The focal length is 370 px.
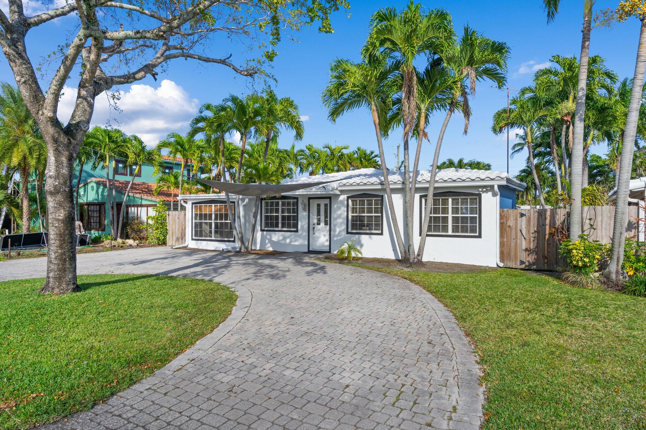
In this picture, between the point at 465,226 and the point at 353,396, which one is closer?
the point at 353,396

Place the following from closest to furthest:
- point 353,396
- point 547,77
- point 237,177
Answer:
point 353,396 → point 237,177 → point 547,77

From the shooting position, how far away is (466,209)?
11.3 meters

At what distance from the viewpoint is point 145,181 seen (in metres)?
27.2

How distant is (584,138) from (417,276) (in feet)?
59.4

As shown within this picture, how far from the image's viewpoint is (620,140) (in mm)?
21094

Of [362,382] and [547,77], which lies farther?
[547,77]

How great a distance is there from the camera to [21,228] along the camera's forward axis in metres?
18.8

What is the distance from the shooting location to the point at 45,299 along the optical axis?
21.1ft

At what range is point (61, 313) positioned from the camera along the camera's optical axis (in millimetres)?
5691

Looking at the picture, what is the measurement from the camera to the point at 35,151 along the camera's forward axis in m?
16.9

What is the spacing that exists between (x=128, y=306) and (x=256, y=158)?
59.7 feet

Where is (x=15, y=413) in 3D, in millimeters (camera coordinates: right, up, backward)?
(-2462, -1592, -2975)

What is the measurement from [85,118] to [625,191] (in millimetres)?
10638

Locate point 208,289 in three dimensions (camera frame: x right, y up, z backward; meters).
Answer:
(-2.39, -1.56, -7.73)

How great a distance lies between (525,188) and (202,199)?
13396mm

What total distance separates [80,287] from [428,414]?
7146 millimetres

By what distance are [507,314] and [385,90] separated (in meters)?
7.17

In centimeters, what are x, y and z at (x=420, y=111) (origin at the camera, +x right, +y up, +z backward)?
(277, 295, -1052)

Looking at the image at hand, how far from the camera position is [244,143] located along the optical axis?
14.0 meters

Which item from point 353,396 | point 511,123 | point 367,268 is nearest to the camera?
point 353,396

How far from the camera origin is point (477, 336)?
4961mm
